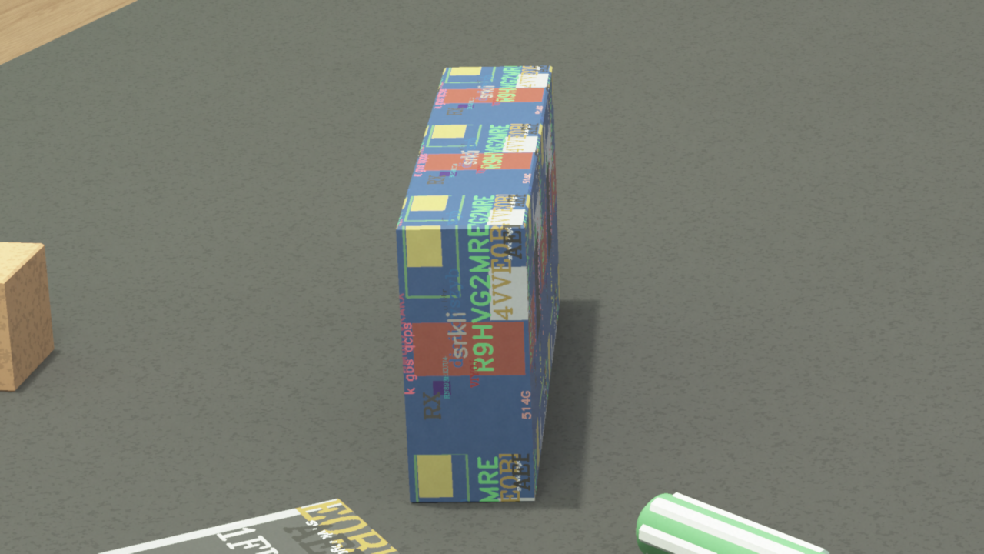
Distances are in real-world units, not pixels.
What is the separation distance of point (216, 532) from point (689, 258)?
0.401 metres

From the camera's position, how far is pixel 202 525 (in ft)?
2.849

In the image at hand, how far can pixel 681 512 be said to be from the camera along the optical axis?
2.679 ft

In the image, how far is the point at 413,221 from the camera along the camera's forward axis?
85.1 cm

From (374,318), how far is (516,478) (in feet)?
0.570

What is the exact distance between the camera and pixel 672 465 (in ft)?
2.946

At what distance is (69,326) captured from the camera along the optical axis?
103.6cm

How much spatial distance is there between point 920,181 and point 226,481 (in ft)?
1.233

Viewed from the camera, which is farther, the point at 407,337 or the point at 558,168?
the point at 558,168

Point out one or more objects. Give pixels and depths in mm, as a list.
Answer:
- box (480, 287): 852 mm

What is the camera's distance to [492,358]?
859mm

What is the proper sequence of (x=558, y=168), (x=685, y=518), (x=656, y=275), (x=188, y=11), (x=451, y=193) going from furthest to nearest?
(x=188, y=11) > (x=558, y=168) > (x=656, y=275) > (x=451, y=193) > (x=685, y=518)

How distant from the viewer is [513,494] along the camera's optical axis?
87.4 cm

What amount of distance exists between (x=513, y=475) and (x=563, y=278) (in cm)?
20.3

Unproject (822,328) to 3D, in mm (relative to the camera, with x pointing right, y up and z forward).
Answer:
(115, -18, 1005)

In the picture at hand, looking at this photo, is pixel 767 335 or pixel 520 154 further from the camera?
pixel 767 335

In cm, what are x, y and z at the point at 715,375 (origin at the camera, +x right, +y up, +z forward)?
(7.5, -3.3, 96.7)

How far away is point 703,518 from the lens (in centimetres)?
81.1
